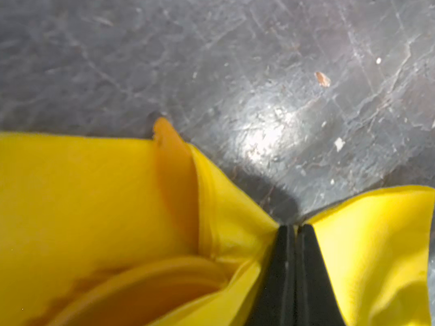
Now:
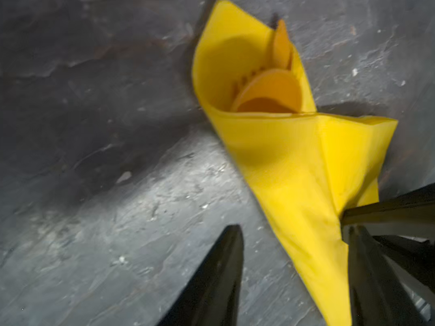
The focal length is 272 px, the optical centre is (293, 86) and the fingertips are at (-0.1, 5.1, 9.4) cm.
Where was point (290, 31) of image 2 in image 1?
[183, 131]
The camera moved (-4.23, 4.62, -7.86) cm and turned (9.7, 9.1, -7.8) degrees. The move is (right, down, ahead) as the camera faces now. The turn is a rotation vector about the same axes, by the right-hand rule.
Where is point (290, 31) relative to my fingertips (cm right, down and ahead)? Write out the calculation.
In image 1: (183, 131)
Lens distortion: small
Without the rotation = (183, 131) rotated by (-9.7, -9.1, 7.8) degrees = (113, 165)
Disparity in x = 113 - 290 = -177 px
Pixels from centre = 113 - 293 = -180 px
Depth = (focal length * move right - pixels from centre * move ahead) / disparity = (272 * (-4.23) - (-180) * (-7.86)) / (-177) = (-1150.56 - 1414.8) / (-177) = -2565.36 / (-177) = 14.5 cm
Right of the camera = (x - centre x) * depth / focal length = (290 - 293) * 14.5 / 272 = -0.2 cm
Down from the camera = (y - centre y) * depth / focal length = (31 - 86) * 14.5 / 272 = -2.9 cm
From the fingertips = (right, down, depth) - fingertips = (-0.2, -2.9, 14.5) - (-0.1, 5.1, 9.4) = (-0.1, -8.0, 5.1) cm
Between the fingers? no
